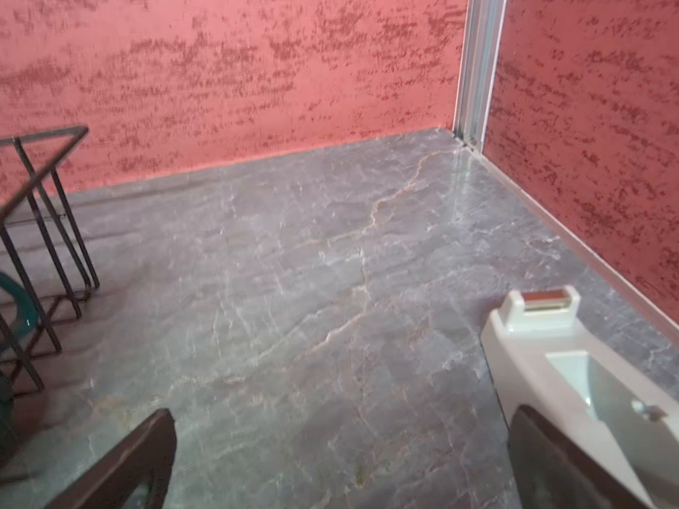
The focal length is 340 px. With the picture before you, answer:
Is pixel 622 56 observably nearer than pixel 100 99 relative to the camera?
Yes

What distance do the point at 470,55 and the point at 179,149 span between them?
401 millimetres

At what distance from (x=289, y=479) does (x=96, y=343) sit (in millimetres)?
173

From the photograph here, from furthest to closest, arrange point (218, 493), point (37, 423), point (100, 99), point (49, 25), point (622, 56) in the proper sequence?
point (100, 99), point (49, 25), point (622, 56), point (37, 423), point (218, 493)

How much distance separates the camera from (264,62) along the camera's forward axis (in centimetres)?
40.2

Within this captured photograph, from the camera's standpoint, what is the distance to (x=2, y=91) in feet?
1.210

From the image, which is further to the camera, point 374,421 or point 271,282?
point 271,282

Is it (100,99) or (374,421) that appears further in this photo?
(100,99)

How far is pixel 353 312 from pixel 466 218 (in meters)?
0.145

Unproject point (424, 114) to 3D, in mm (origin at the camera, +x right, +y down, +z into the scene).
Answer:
(122, -190, 486)

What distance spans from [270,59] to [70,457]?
39.2 cm

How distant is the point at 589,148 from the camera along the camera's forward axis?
0.319m

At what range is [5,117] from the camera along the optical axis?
1.263ft

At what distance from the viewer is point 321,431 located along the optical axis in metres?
0.194

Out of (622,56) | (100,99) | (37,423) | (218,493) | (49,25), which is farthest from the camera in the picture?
(100,99)

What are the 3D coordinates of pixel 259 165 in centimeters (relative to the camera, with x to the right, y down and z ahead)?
(-10.3, -10.7, 43.1)

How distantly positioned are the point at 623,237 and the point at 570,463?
31.2cm

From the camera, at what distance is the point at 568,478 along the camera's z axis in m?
0.075

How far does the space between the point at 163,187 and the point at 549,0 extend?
460 mm

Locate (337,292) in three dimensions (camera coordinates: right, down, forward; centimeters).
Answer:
(-0.2, 2.6, 26.6)

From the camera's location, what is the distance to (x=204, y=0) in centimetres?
35.5

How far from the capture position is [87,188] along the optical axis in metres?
0.454

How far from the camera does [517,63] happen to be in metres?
0.389
